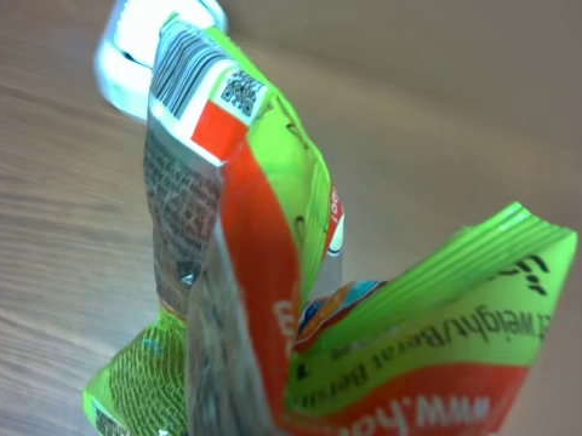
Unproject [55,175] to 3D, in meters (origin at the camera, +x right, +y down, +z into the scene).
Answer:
(-0.235, -0.043, 0.381)

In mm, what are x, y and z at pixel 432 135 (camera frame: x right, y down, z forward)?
(166, -98, 468)

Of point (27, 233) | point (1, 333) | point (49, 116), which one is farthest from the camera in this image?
point (49, 116)

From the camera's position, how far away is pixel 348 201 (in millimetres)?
423

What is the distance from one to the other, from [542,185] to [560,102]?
0.335ft

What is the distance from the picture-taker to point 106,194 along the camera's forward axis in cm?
38.3

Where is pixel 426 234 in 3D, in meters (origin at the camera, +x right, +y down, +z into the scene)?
(0.144, 0.017, 0.425)

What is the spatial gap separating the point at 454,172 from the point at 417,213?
0.073m

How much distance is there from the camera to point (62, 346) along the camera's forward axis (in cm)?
33.3

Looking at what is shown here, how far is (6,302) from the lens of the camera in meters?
0.337

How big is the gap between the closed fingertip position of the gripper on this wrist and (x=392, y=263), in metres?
0.331

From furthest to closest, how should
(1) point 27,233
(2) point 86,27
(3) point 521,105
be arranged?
(3) point 521,105, (2) point 86,27, (1) point 27,233

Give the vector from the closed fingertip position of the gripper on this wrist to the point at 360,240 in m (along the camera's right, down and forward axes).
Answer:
(0.076, -0.011, 0.315)

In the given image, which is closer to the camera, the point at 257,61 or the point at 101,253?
the point at 101,253

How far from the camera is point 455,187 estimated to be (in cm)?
45.0

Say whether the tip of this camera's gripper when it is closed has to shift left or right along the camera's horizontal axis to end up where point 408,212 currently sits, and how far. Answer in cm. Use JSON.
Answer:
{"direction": "right", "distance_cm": 13.0}

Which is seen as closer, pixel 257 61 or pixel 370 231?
pixel 370 231

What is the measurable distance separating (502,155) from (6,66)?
1.876ft

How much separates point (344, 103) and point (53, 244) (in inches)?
13.53

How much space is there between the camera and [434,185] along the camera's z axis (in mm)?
446

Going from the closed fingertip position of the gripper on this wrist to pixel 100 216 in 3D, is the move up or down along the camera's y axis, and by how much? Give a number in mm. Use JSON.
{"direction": "up", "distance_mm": 36}

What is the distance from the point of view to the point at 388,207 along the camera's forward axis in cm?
42.8

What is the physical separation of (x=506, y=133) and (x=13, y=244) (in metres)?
0.552

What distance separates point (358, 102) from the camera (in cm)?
46.7

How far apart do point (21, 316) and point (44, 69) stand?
10.46 inches

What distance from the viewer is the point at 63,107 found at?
1.332ft

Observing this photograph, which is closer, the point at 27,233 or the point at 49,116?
the point at 27,233
